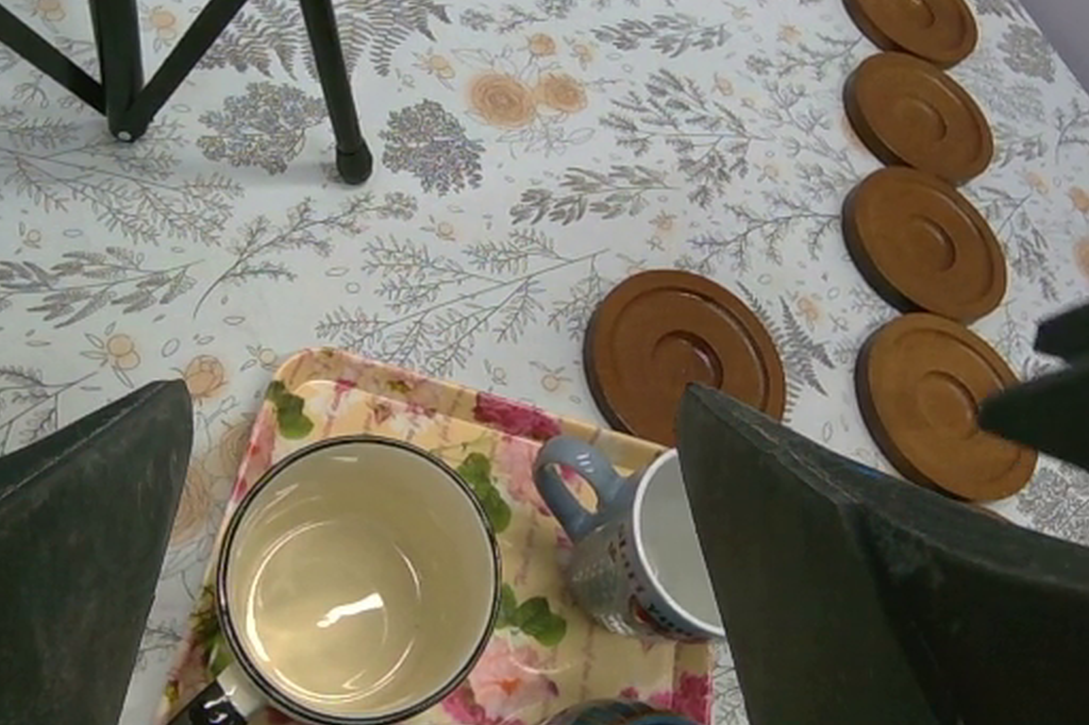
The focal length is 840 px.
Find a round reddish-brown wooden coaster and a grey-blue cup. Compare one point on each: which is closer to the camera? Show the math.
Round reddish-brown wooden coaster: at (907, 7), depth ~ 62.7 cm
Grey-blue cup: at (637, 570), depth ~ 28.8 cm
Depths: 28.8 < 62.7
Closer: grey-blue cup
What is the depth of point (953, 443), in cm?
44.8
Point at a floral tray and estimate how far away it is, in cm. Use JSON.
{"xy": [551, 658], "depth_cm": 34.8}
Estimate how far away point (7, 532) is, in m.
0.087
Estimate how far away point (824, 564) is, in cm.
9.4
